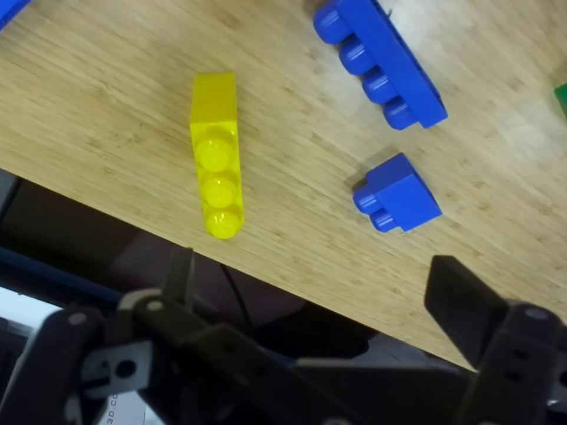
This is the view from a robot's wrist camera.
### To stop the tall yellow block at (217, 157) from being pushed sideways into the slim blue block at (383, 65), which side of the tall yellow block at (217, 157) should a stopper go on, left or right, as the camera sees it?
right

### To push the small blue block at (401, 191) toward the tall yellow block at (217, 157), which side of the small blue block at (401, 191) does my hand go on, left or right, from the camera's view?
right

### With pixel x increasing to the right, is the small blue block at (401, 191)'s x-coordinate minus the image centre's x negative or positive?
positive

